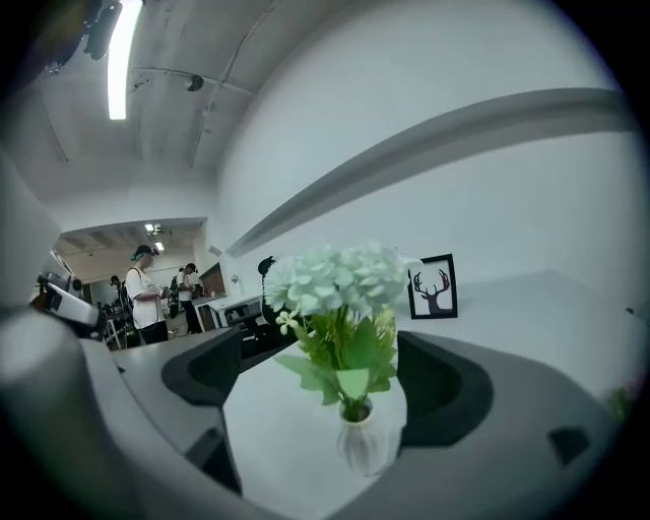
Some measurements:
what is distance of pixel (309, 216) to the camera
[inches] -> 45 in.
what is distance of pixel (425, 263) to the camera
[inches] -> 17 in.
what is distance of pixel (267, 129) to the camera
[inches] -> 44 in.
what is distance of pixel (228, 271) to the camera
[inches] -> 89 in.
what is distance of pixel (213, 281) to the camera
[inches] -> 125 in.
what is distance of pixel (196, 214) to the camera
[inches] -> 79 in.
